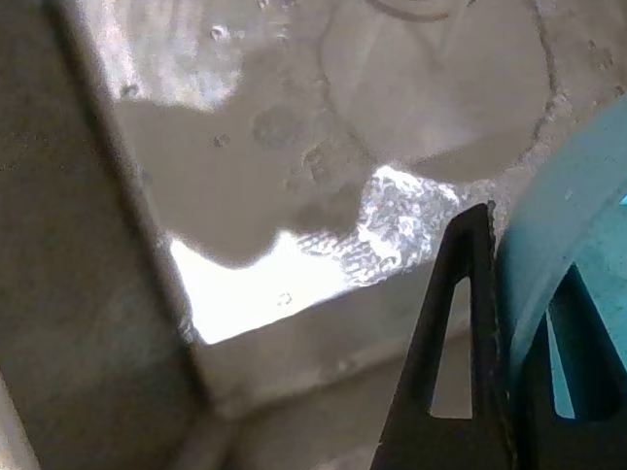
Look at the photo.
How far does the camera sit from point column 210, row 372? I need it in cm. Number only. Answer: 42.8
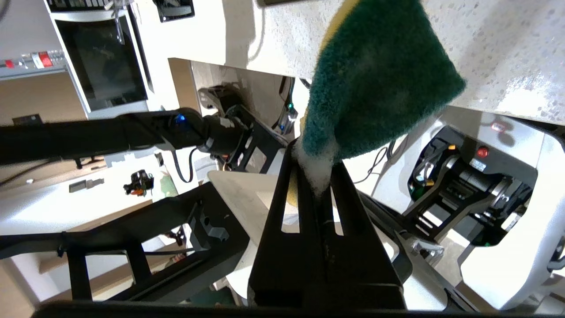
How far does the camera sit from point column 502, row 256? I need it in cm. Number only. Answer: 83.9
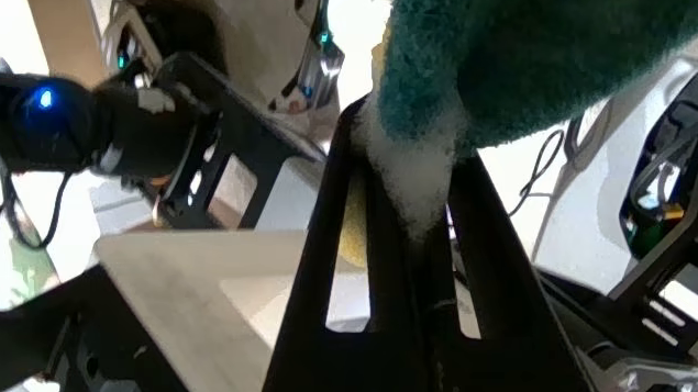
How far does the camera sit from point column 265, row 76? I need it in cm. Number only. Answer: 219.5
